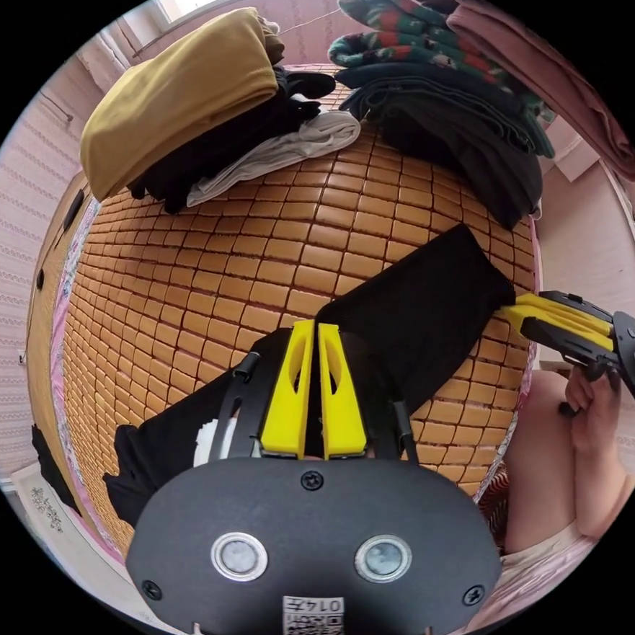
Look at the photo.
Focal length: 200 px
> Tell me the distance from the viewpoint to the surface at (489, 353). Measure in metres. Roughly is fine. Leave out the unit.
0.21
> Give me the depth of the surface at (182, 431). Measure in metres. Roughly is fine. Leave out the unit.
0.22
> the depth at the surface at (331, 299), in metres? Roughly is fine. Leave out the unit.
0.23
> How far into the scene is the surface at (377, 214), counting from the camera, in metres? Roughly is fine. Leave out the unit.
0.24
